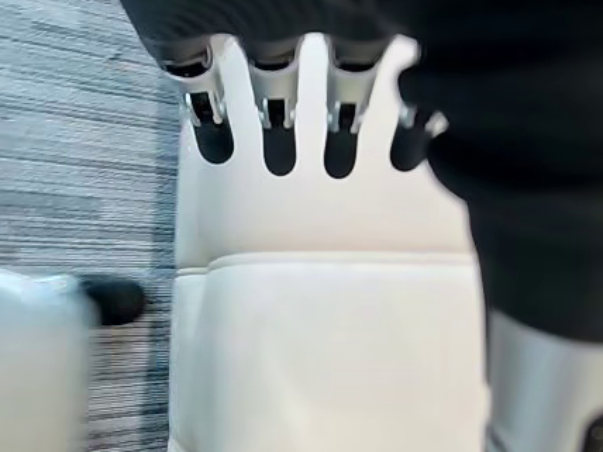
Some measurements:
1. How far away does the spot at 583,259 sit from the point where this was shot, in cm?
4.9 centimetres.
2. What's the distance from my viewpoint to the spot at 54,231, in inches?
23.6 inches.
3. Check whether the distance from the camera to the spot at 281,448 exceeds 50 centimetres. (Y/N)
N.
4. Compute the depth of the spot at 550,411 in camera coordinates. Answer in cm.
6.0 centimetres.
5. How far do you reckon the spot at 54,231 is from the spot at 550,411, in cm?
64.2 centimetres.
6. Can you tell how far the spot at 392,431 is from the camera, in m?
0.301 metres.
